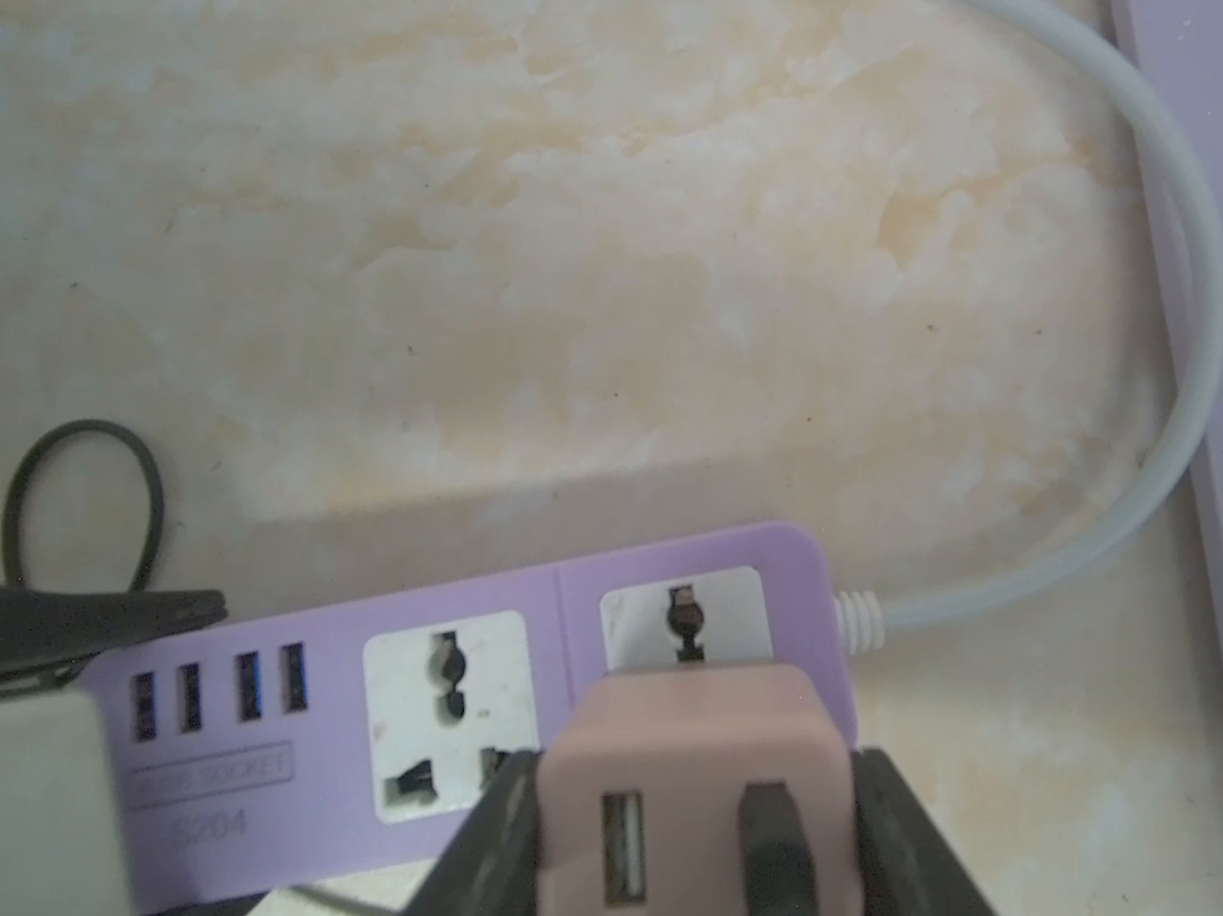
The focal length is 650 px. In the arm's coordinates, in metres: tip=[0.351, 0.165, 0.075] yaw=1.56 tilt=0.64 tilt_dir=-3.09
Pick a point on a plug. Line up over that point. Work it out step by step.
Plug: pixel (696, 772)
Spot straight below the gripper: (700, 739)
Error right in the image: about 0.000 m
Error up in the image: about 0.003 m
Image right, in the arm's axes = (cos(yaw), sin(yaw)) = (cos(1.56), sin(1.56)) = (0.011, 1.000)
Image up, in the arm's axes = (-sin(yaw), cos(yaw)) = (-1.000, 0.011)
Move = error right * image right + error up * image up = 0.000 * (0.011, 1.000) + 0.003 * (-1.000, 0.011) = (-0.003, 0.000) m
Target = tip + move = (0.351, 0.165) + (-0.003, 0.000) = (0.348, 0.165) m
Length of the move = sqrt((-0.003)^2 + 0.000^2) = 0.003 m
Lined up before moving (within 0.02 m)? 0.003 < 0.02, so yes
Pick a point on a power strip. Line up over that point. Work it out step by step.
Power strip: pixel (311, 735)
Spot straight below the gripper: (700, 739)
Error right in the image: about -0.073 m
Error up in the image: about -0.009 m
Image right, in the arm's axes = (cos(yaw), sin(yaw)) = (cos(1.56), sin(1.56)) = (0.011, 1.000)
Image up, in the arm's axes = (-sin(yaw), cos(yaw)) = (-1.000, 0.011)
Move = error right * image right + error up * image up = -0.073 * (0.011, 1.000) + (-0.009) * (-1.000, 0.011) = (0.008, -0.073) m
Target = tip + move = (0.351, 0.165) + (0.008, -0.073) = (0.359, 0.092) m
Length of the move = sqrt(0.008^2 + (-0.073)^2) = 0.073 m
Lined up before moving (within 0.02 m)? 0.073 >= 0.02, so no
